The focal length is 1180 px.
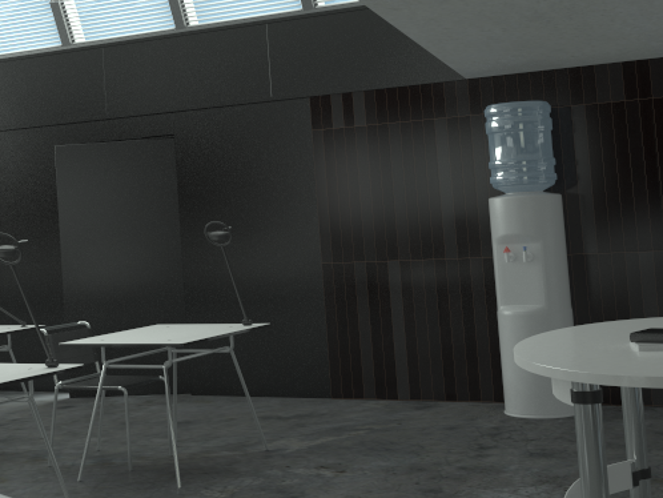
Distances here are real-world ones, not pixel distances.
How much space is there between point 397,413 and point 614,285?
4.82 ft

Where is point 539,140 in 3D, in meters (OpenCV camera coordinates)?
(1.17, -0.62, 6.77)

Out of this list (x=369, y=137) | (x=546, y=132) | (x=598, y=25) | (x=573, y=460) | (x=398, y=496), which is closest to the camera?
(x=398, y=496)

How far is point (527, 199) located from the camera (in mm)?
6718

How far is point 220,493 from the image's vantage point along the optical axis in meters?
5.29

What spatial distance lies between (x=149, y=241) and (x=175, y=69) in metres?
1.23

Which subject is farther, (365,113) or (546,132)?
(365,113)

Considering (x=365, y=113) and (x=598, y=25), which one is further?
(x=365, y=113)

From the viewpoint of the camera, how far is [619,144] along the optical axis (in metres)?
6.96

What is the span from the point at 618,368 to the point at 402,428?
11.5 ft

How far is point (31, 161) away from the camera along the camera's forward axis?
872cm

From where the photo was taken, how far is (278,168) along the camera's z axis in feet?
25.9

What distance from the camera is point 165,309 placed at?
832 centimetres

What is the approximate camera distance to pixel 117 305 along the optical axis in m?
8.35

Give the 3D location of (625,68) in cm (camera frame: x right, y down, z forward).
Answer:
(169, -105, 693)

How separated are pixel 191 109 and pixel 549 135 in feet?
8.47

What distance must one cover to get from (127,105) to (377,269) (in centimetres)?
221

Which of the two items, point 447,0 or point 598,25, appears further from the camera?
point 598,25

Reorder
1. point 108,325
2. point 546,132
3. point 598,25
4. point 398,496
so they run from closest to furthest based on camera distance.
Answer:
point 398,496 < point 598,25 < point 546,132 < point 108,325

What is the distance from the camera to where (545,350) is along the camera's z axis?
3697 mm

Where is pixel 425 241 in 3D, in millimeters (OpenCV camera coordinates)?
(582, -50, 7473)

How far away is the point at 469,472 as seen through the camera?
5.51 meters

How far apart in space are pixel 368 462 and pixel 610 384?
280 centimetres
